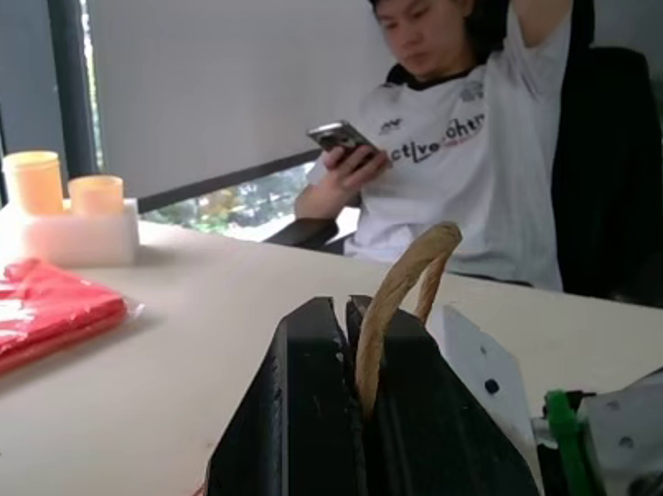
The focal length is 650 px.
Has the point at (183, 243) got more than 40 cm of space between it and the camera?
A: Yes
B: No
A

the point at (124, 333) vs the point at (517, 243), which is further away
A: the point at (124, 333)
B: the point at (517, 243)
B

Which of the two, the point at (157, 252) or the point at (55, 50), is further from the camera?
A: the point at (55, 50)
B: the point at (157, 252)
A

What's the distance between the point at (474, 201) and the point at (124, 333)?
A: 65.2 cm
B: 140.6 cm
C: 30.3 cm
A

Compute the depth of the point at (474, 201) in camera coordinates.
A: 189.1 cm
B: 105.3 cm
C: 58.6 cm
B

